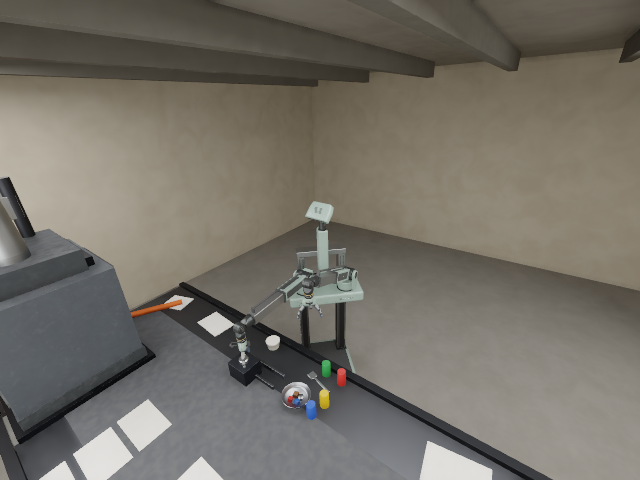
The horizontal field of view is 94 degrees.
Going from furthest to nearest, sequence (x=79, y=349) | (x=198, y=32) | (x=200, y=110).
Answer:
(x=200, y=110) → (x=79, y=349) → (x=198, y=32)

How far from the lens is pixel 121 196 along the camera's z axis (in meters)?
3.728

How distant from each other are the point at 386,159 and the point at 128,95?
410.7cm

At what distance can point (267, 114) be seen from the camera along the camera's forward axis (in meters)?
5.311

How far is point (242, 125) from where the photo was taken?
16.200ft

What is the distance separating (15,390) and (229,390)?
1.101 meters

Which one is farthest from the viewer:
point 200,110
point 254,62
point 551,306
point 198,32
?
point 200,110

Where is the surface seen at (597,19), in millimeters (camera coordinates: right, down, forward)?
(1960, -1558, 2112)

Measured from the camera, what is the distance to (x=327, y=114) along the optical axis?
6.048 meters

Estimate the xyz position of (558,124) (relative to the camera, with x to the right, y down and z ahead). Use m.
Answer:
(3.213, -1.556, 4.027)

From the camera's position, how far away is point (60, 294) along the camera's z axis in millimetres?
1658

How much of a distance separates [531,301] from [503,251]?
1.203 metres

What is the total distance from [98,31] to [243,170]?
4004 millimetres

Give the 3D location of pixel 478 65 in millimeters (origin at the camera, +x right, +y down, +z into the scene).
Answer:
(2289, -2520, 4317)

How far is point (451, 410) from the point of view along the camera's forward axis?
2.628m

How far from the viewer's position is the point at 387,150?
18.266 feet

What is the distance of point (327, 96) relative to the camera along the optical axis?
5.908 metres

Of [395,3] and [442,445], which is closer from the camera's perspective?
[395,3]

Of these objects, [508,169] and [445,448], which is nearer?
[445,448]

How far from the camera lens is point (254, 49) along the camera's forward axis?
5.731ft

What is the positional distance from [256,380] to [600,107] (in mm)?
5021

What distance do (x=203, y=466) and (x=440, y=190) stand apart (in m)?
5.040
